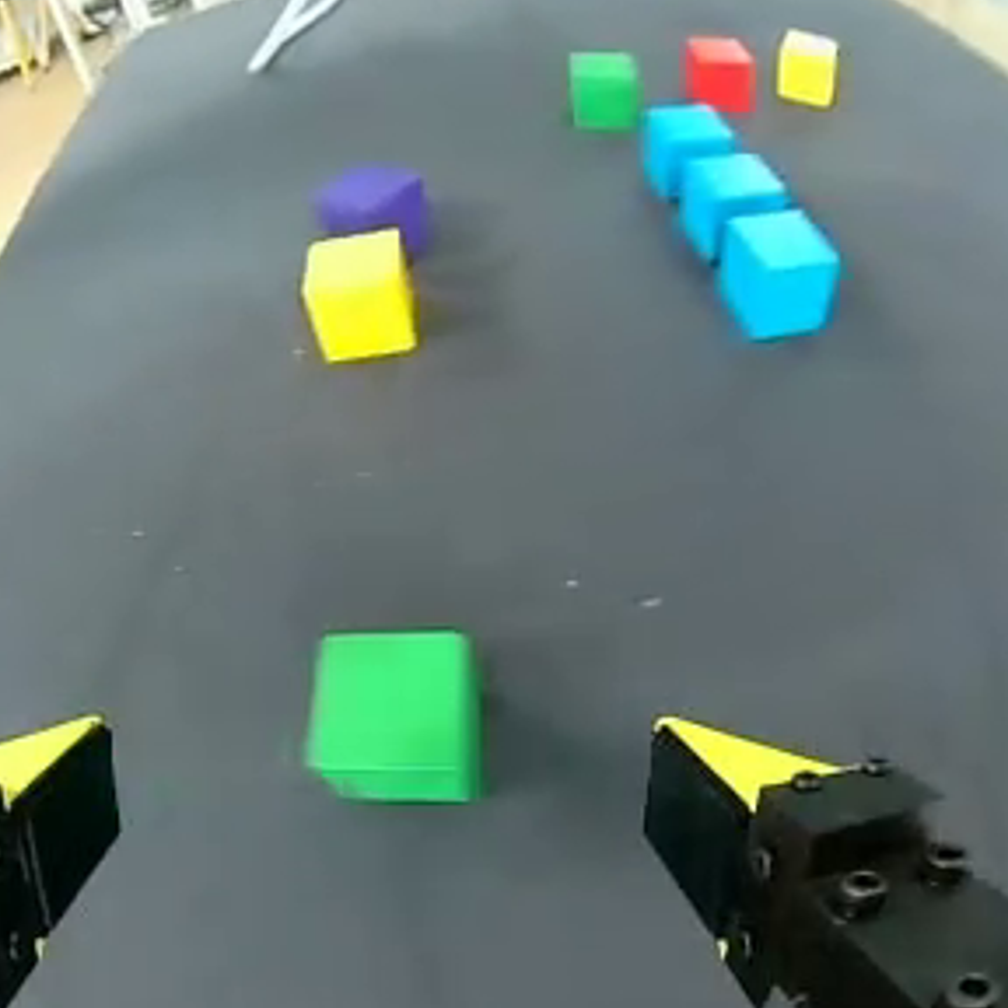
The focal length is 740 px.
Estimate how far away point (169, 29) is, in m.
0.59
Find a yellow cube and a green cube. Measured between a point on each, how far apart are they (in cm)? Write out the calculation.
Yellow cube: at (358, 295), depth ≈ 23.0 cm
Green cube: at (397, 691), depth ≈ 14.3 cm
Difference across the image ≈ 10.0 cm
Depth difference = 23.0 - 14.3 = 8.7 cm
Straight-line distance = √(difference across the image² + depth difference²) = √(10.0² + 8.7²) = 13.3 cm
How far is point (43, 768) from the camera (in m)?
0.08
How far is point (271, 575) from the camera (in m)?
0.20
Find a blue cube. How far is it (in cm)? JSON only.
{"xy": [778, 260], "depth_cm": 20.2}
